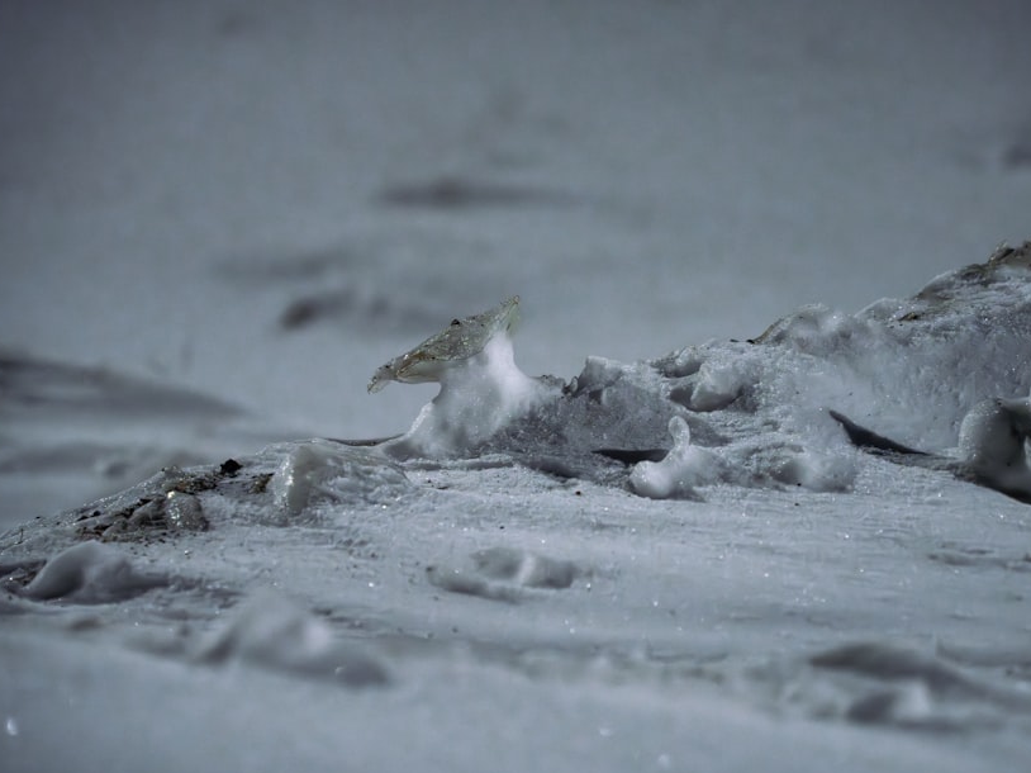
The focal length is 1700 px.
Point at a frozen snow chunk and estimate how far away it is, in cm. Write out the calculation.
Location: (289, 645)
Edge pixels: (210, 635), (383, 668)
Span in pixels = √((383 − 210)² + (668 − 635)²) = 176 px
True span ≈ 13.0 cm
Depth = focal length × true span ÷ span in pixels = 1700 × 13.0 ÷ 176 = 125.6 cm
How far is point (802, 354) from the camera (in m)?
1.841
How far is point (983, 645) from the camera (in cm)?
130.8
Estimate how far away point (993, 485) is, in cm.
165.3
